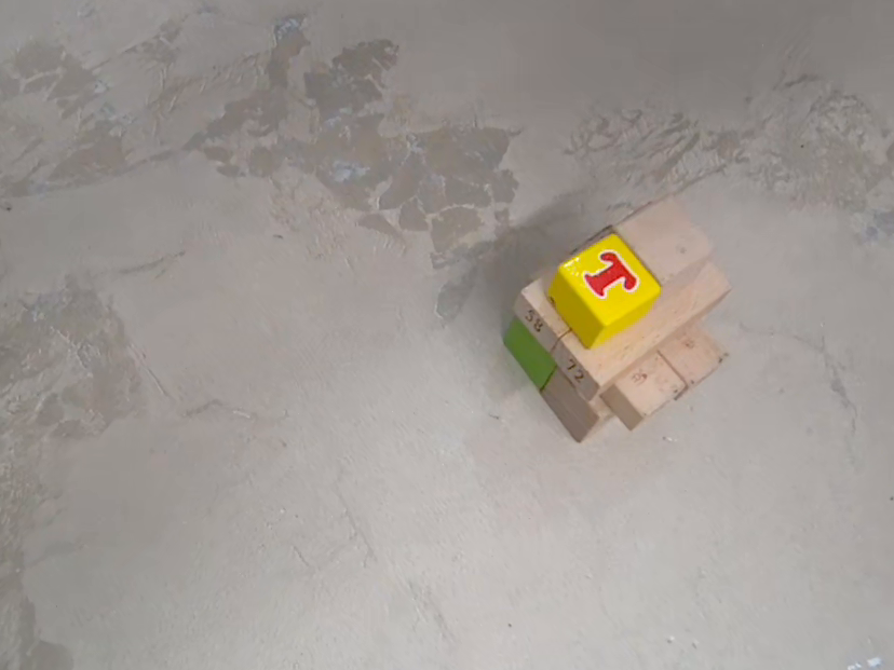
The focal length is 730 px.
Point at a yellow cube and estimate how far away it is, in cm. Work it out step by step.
Pixel: (603, 289)
Edge pixels: (563, 319), (642, 262)
Span in pixels = sqrt((642 - 563)^2 + (319 - 262)^2) = 97 px
Real span: about 3.6 cm
Depth = focal length * real span / span in pixels = 730 * 3.6 / 97 = 27.1 cm
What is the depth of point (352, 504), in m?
0.33
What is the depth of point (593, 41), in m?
0.42
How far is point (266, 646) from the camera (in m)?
0.30
